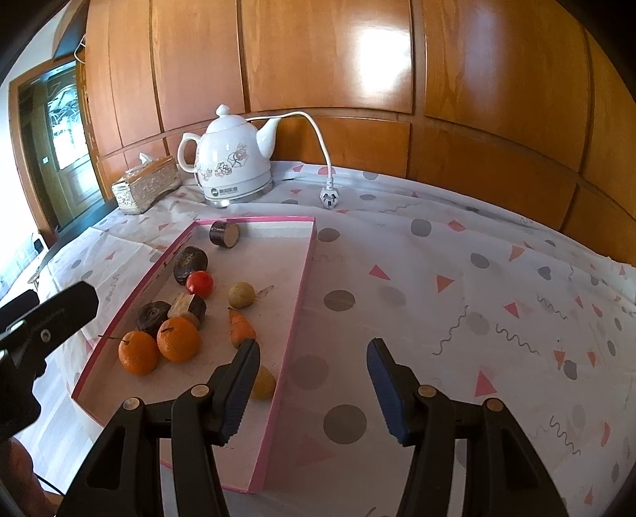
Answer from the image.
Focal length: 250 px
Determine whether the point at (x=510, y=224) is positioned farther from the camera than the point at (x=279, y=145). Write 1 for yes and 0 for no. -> 0
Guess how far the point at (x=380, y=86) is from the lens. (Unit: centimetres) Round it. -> 34 centimeters
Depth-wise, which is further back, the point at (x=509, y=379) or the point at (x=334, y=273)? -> the point at (x=334, y=273)
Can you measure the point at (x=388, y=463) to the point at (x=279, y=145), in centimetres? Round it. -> 59 centimeters
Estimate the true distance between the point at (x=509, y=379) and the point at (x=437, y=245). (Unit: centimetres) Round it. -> 21 centimeters
